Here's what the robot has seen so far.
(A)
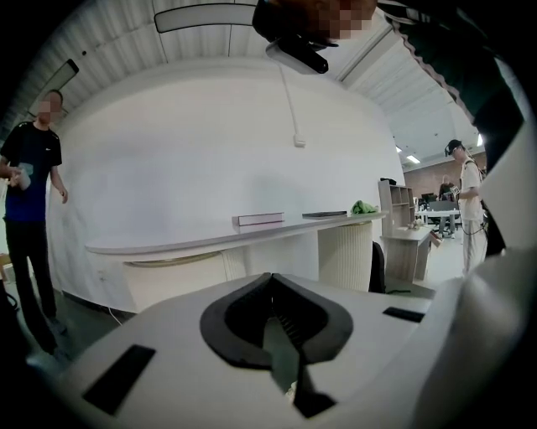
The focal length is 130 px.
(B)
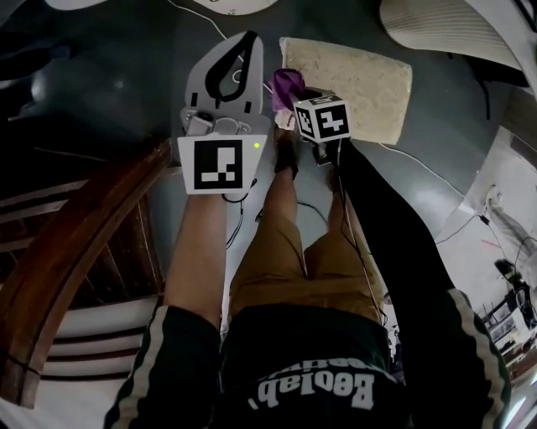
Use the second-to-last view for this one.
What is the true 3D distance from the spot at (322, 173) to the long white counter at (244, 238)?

36.2 inches

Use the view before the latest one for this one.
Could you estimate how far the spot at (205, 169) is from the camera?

29.3 inches

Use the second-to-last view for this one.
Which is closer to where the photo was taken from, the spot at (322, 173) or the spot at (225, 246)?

the spot at (225, 246)

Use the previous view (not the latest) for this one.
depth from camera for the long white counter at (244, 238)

9.3 inches

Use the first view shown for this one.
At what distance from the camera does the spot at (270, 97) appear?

34.8 inches

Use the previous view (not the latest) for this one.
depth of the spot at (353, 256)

18.9 inches

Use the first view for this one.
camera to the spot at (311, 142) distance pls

36.9 inches

